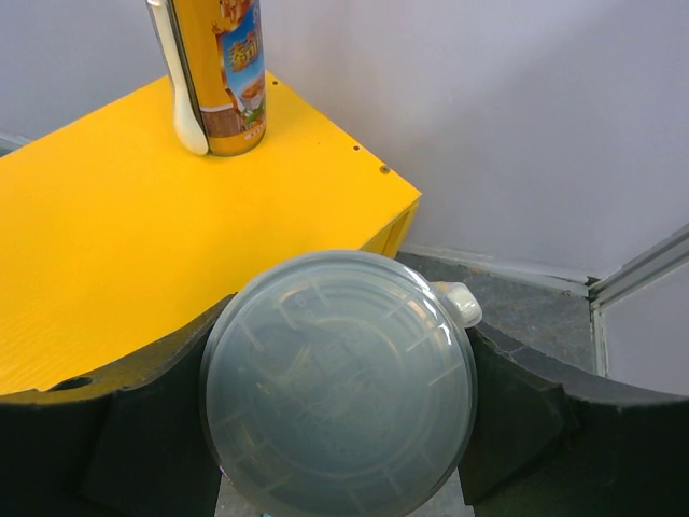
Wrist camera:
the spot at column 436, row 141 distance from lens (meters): 0.517
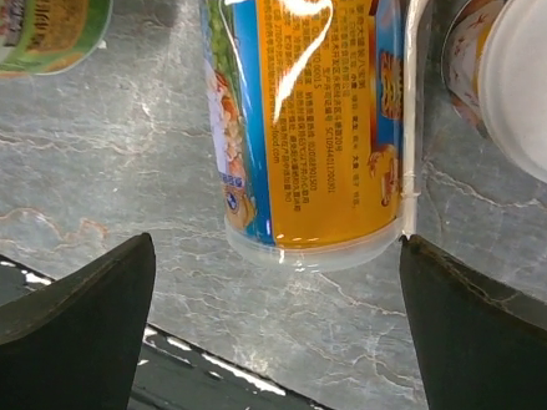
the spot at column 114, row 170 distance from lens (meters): 0.230
